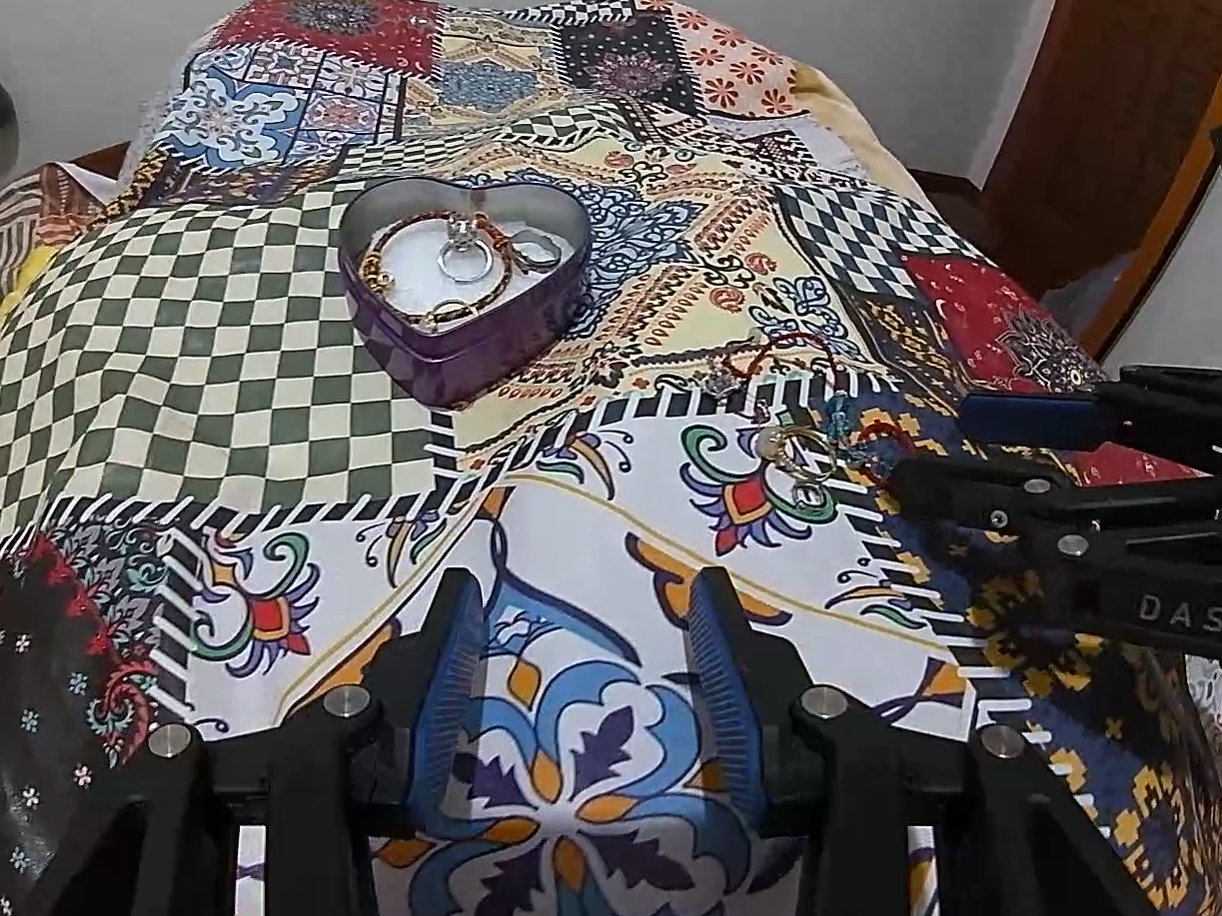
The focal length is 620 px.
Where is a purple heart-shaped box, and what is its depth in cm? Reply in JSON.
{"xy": [445, 367], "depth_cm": 19.9}
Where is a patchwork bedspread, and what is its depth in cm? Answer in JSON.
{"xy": [189, 505], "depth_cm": 16.0}
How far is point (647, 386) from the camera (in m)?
0.18
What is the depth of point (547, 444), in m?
0.17
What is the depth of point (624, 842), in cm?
9.1
